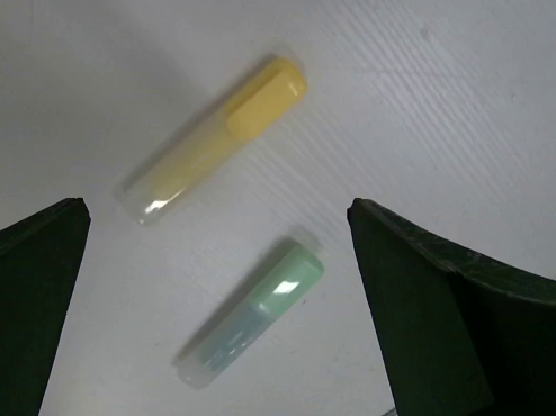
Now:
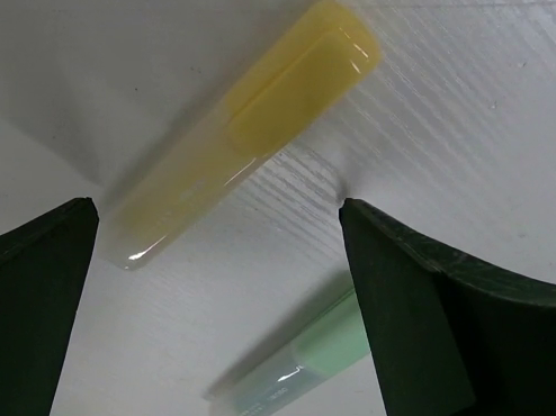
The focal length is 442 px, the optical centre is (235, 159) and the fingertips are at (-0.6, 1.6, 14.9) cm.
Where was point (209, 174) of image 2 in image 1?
[212, 151]
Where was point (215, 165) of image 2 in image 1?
[217, 145]
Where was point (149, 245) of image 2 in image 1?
[164, 201]
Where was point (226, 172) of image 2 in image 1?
[222, 150]
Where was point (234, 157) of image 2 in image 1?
[229, 141]
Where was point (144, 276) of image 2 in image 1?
[151, 233]
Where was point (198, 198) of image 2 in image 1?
[203, 166]
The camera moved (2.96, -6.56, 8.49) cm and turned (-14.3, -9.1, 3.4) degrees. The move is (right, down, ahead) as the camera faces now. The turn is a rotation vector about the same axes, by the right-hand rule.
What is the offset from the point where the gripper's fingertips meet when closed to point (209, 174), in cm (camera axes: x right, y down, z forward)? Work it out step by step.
Same point in image 1: (212, 151)
Lens distortion: small
With the camera's turn undone = (212, 151) rotated by (14.3, 9.1, -3.4) degrees = (279, 37)
Disparity in y = 37 - 174 = -137 px
Pixels from centre = 37 - 159 = -122 px
Depth = (focal length * move down - pixels from centre * move ahead) / disparity = (442 * (-6.56) - (-122) * 8.49) / (-137) = (-2899.52 - (-1035.78)) / (-137) = -1863.74 / (-137) = 13.6 cm
Right of the camera = (x - centre x) * depth / focal length = (209 - 235) * 13.6 / 442 = -0.8 cm
Down from the camera = (y - centre y) * depth / focal length = (174 - 159) * 13.6 / 442 = 0.5 cm
Offset = (right, down, depth) - fingertips = (-0.8, 0.5, 13.6) - (-0.6, 1.6, 14.9) = (-0.2, -1.1, -1.3) cm
Is that point where the fingertips would close? maybe
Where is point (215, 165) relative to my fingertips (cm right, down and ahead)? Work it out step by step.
Same point in image 1: (217, 145)
Lens distortion: small
With the camera's turn undone = (217, 145) rotated by (14.3, 9.1, -3.4) degrees = (284, 30)
Disparity in y = 30 - 165 = -135 px
Pixels from centre = 30 - 159 = -129 px
Depth = (focal length * move down - pixels from centre * move ahead) / disparity = (442 * (-6.56) - (-129) * 8.49) / (-135) = (-2899.52 - (-1095.21)) / (-135) = -1804.31 / (-135) = 13.4 cm
Right of the camera = (x - centre x) * depth / focal length = (215 - 235) * 13.4 / 442 = -0.6 cm
Down from the camera = (y - centre y) * depth / focal length = (165 - 159) * 13.4 / 442 = 0.2 cm
Offset = (right, down, depth) - fingertips = (-0.6, 0.2, 13.4) - (-0.6, 1.6, 14.9) = (0.0, -1.4, -1.5) cm
Is that point where the fingertips would close? no
